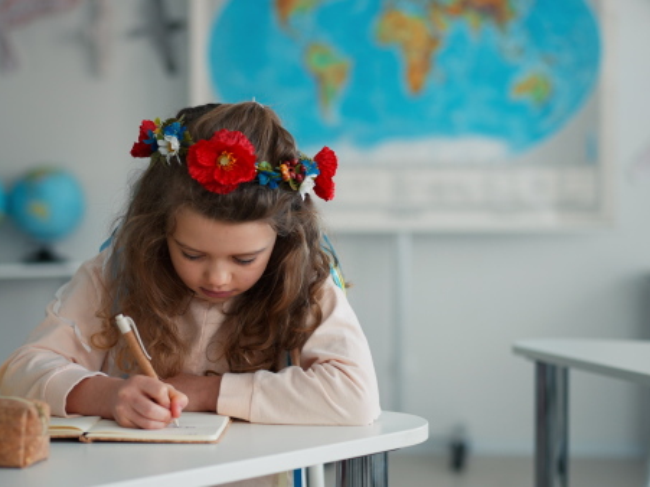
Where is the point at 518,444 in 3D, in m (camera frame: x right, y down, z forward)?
(0.76, 0.79, 3.92)

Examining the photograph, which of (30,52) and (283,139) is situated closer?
(283,139)

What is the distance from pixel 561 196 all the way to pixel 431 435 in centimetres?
105

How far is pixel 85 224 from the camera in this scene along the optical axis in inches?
157

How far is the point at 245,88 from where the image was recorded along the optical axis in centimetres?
379

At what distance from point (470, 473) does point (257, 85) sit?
5.36ft

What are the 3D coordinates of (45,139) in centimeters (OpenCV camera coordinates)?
(-111, -41, 398)

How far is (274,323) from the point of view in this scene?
142 centimetres

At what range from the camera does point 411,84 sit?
379cm

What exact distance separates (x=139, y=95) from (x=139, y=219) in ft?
8.68

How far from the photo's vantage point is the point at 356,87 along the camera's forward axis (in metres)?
3.79

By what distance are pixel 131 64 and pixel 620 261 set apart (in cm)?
207

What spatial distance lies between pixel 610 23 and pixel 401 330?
1393 millimetres

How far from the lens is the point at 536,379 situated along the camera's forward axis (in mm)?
2016

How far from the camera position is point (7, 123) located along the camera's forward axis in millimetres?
3992

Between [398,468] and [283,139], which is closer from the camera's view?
[283,139]

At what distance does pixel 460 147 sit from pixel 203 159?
2593mm

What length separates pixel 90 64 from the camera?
3.97 m

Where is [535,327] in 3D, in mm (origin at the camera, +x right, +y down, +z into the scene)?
(830, 332, 3934)

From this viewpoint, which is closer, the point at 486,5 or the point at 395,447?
the point at 395,447

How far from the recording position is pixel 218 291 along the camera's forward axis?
1352mm
